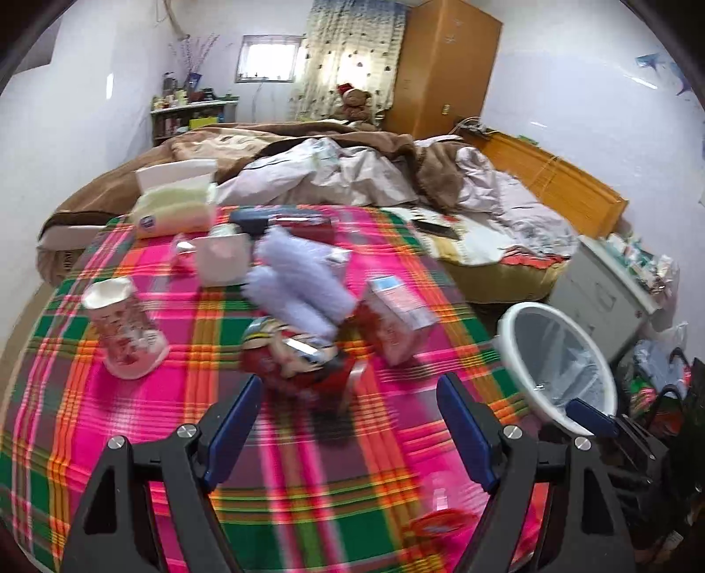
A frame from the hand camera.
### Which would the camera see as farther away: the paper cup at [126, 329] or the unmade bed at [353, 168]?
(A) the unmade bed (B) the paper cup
A

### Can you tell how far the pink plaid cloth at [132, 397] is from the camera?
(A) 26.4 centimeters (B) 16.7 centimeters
B

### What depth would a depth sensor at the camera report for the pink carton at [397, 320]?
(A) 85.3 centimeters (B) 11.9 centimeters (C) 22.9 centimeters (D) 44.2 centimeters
C

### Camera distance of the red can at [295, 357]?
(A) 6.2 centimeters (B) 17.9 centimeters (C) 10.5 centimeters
B

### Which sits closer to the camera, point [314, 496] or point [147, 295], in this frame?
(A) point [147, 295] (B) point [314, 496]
B

